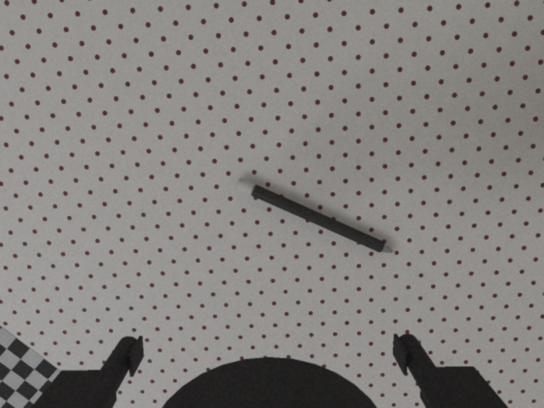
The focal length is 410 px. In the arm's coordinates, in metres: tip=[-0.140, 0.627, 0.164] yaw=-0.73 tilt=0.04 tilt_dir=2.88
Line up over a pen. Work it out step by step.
Pen: at (312, 216)
Spot straight below the gripper: (273, 261)
Error right in the image ≈ 0.026 m
Error up in the image ≈ 0.034 m
Image right, in the arm's axes = (cos(yaw), sin(yaw)) = (cos(-0.73), sin(-0.73)) = (0.745, -0.667)
Image up, in the arm's axes = (-sin(yaw), cos(yaw)) = (0.667, 0.745)
Move = error right × image right + error up × image up = 0.026 × (0.745, -0.667) + 0.034 × (0.667, 0.745) = (0.042, 0.008) m
New position = tip + move = (-0.140, 0.627) + (0.042, 0.008) = (-0.098, 0.635) m
Length of the move = √(0.042² + 0.008²) = 0.043 m
Lined up before moving (within 0.02 m)? 0.043 ≥ 0.02, so no
